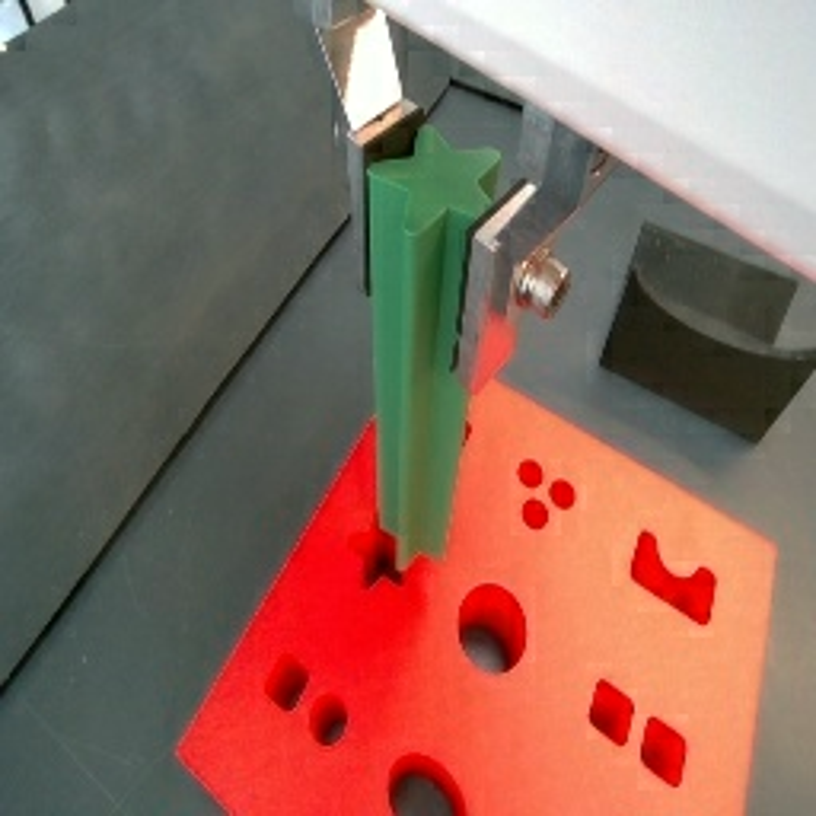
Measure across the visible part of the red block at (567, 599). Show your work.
Actual size ≈ 26.9 cm
Edge pixels: (266, 599), (769, 599)
Apparent size = 769 − 266 = 503 px
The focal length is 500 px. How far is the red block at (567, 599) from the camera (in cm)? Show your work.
Depth = focal length × actual size ÷ apparent size = 500 × 26.9 ÷ 503 = 26.7 cm
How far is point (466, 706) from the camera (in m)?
0.242
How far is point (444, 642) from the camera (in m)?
0.256
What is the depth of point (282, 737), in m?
0.237
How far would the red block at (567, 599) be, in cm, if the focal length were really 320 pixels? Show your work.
Depth = focal length × actual size ÷ apparent size = 320 × 26.9 ÷ 503 = 17.1 cm
